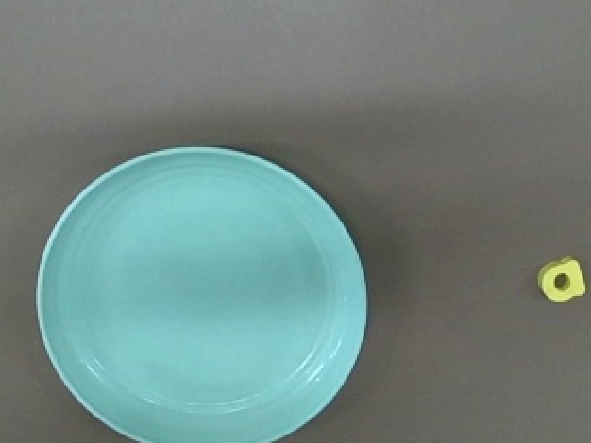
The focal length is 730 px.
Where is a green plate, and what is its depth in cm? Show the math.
Pixel: (202, 295)
Edges: (36, 300), (365, 300)
Size in the image = 365 - 36 = 329 px
Actual size ~ 19.6 cm
Distance from the camera = focal length * actual size / size in the image = 730 * 19.6 / 329 = 43.5 cm
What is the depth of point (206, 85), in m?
0.43
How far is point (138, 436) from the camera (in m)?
0.46
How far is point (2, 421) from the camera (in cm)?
48.5
